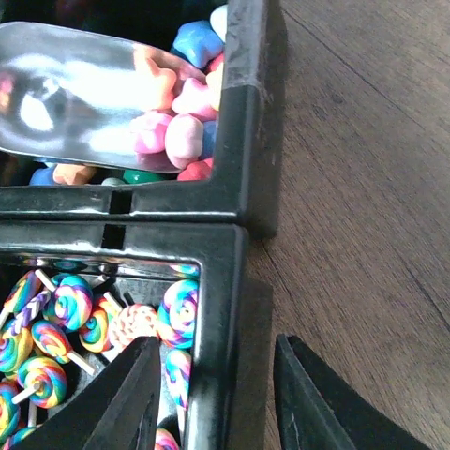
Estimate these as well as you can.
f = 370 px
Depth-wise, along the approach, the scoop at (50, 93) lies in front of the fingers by 9.5cm.
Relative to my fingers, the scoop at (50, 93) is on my left.
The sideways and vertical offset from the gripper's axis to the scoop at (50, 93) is 7.3cm left and 5.6cm up.
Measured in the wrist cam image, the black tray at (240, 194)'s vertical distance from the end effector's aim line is 4.1cm up.
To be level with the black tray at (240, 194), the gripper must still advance 1.0cm.
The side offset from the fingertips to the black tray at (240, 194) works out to 0.5cm right.
